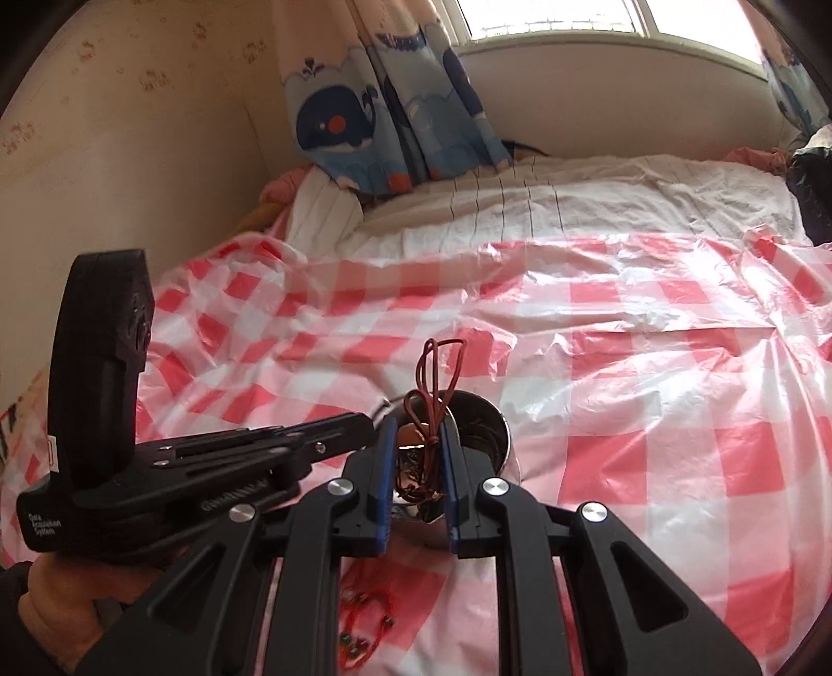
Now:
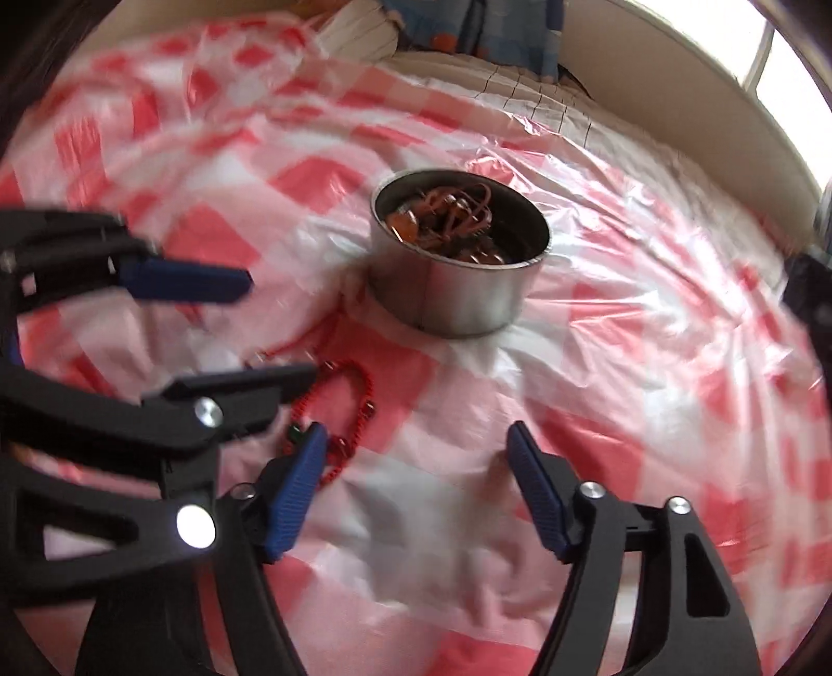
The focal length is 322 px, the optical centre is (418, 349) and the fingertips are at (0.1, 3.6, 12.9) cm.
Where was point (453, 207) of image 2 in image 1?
[424, 445]
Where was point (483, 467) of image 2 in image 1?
[482, 651]
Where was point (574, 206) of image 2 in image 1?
[558, 335]
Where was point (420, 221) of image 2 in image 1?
[408, 464]
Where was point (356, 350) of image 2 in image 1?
[383, 581]
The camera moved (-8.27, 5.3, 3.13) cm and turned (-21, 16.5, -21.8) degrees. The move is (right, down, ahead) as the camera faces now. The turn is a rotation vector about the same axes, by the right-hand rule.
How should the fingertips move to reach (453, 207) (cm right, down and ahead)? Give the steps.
In image 1: (424, 445)
Lens distortion: small
Corrected for the turn = (424, 445) rotated by (21, -16.5, 21.8) degrees = (317, 305)
Disparity in x = 317 − 453 = -136 px
Pixels from centre = 317 − 418 = -101 px
Depth = (focal length × move right − pixels from centre × move ahead) ÷ disparity = (322 × (-8.27) − (-101) × 3.13) ÷ (-136) = (-2662.94 − (-316.13)) ÷ (-136) = -2346.81 ÷ (-136) = 17.3 cm
Right of the camera ≈ 2.0 cm
Down from the camera ≈ -8.2 cm
Offset = (right, down, depth) − fingertips = (2.0, -8.2, 17.3) − (0.1, 3.6, 12.9) = (1.9, -11.8, 4.4) cm
Is that point where the fingertips would close? no
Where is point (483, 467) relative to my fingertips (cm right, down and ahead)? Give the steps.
In image 1: (482, 651)
Lens distortion: too large to triangulate
Depth by eye ≈ 12.1 cm
Right of the camera ≈ 2.6 cm
Down from the camera ≈ 4.7 cm
Offset = (right, down, depth) − fingertips = (2.6, 4.7, 12.1) − (0.1, 3.6, 12.9) = (2.5, 1.1, -0.8) cm
Is that point where the fingertips would close? maybe
